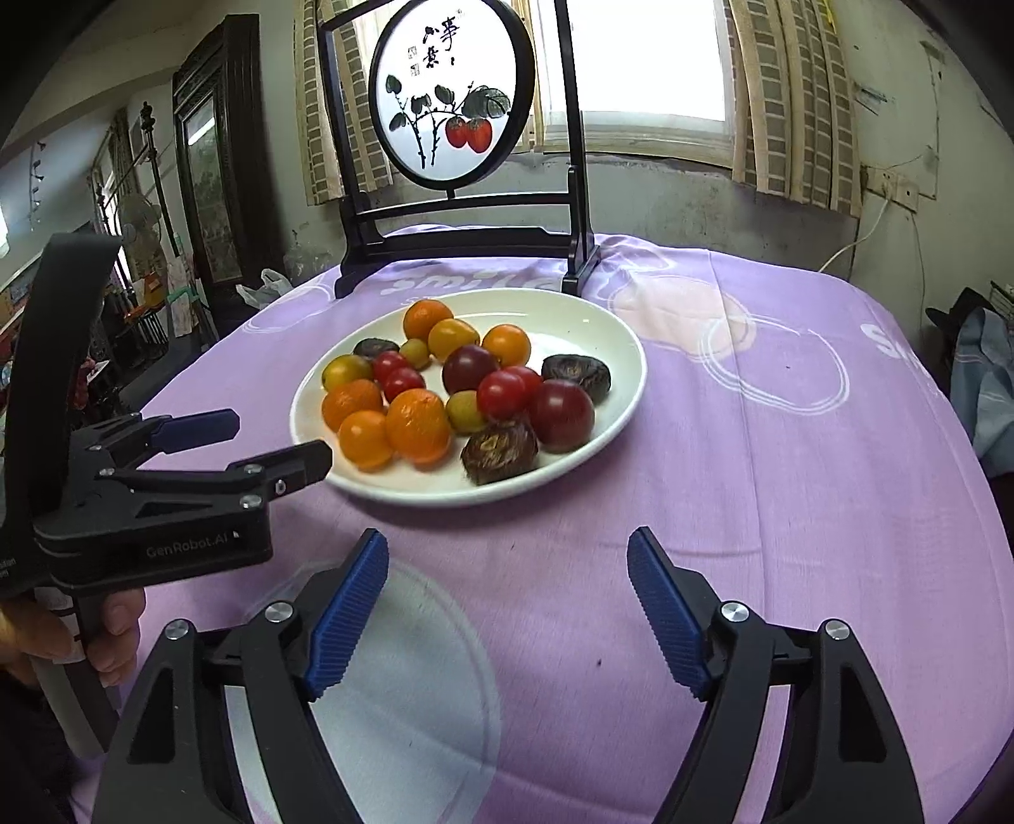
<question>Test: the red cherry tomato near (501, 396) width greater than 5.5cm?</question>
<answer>no</answer>
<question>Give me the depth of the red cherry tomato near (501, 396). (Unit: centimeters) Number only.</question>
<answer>21.7</answer>
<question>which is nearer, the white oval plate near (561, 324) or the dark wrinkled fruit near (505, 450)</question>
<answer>dark wrinkled fruit</answer>
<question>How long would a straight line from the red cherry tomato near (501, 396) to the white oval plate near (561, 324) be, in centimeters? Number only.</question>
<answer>13.9</answer>
